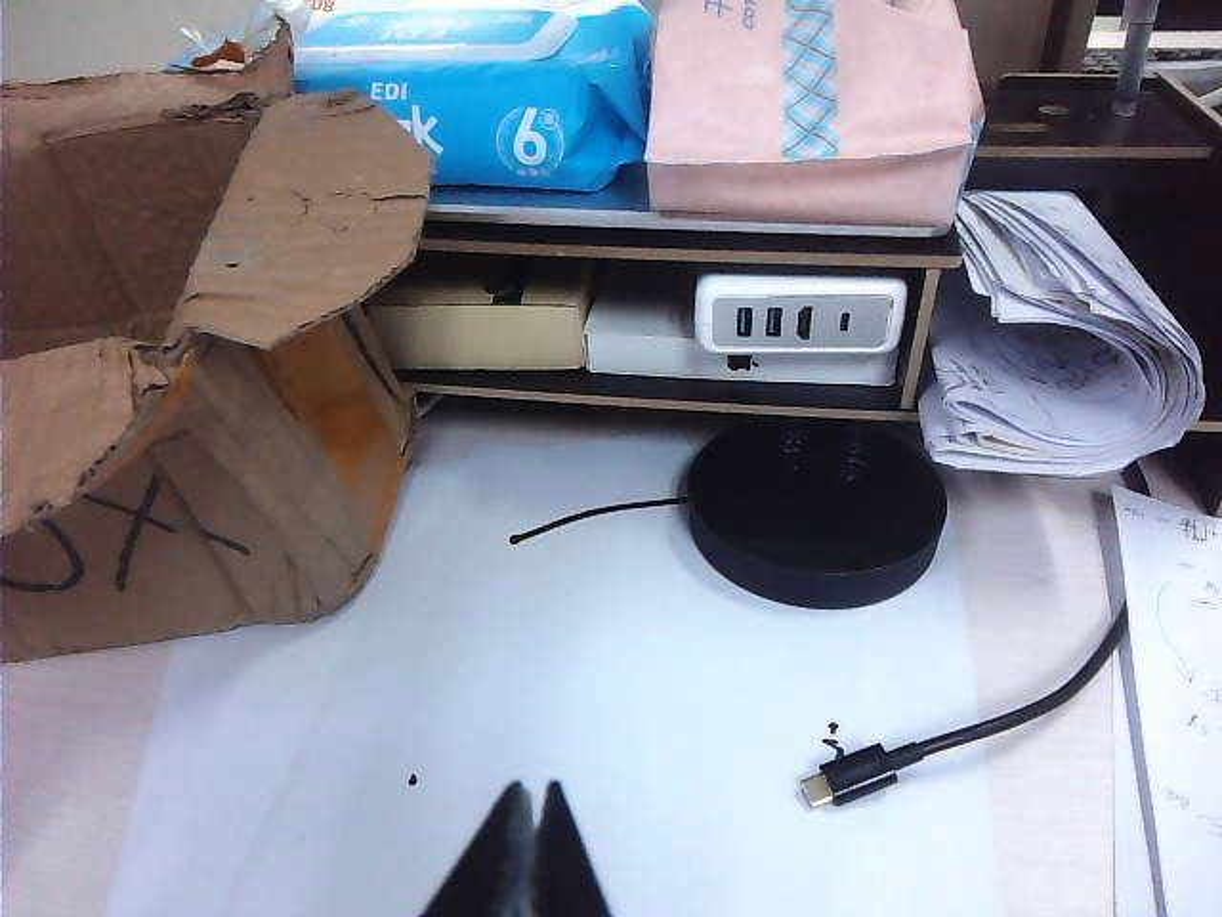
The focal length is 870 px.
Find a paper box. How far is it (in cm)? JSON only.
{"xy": [210, 421], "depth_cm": 24.4}
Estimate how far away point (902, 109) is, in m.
0.274
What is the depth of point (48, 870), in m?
0.245
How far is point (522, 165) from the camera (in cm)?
31.5
